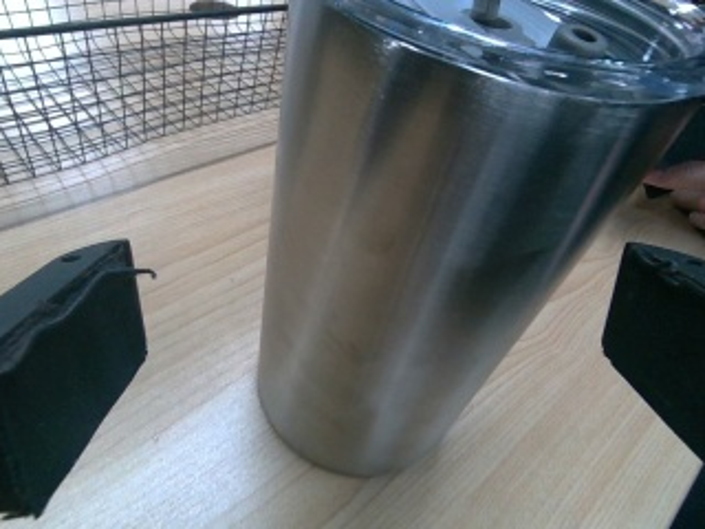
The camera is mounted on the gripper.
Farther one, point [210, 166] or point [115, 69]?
Point [115, 69] is deeper.
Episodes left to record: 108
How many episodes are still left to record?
There are 108 episodes left to record.
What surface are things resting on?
A light wood-grain tabletop
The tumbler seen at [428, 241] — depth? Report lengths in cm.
It's 10.2 cm away.
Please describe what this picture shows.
A shiny stainless steel tumbler with a clear lid stands on a light wooden surface between two black gripper fingers, with black wire mesh behind it and part of a person's hand at the right.
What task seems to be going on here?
Gripping a metal cup
